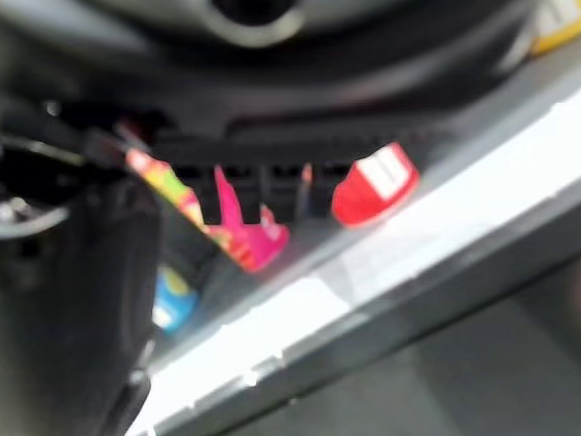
Say the depth of point [112, 298]. A rough figure will do. Answer in a sentence. The range from the camera to point [112, 298] is 63mm.
Could you estimate how far point [411, 391] is from the camera? A rough figure will do. Answer in a sentence. Point [411, 391] is at a depth of 225mm.
Which one is closer up, point [109, 365] or point [288, 183]? Answer in a sentence. Between point [109, 365] and point [288, 183], the one that comes first in depth is point [109, 365].
What is the true 3D distance from point [430, 386] to point [274, 253]? A rough figure will do. Answer in a sentence. The estimated distance from point [274, 253] to point [430, 386] is 156mm.
Range to point [274, 253]? A rough figure will do. Answer in a sentence. The depth of point [274, 253] is 282mm.
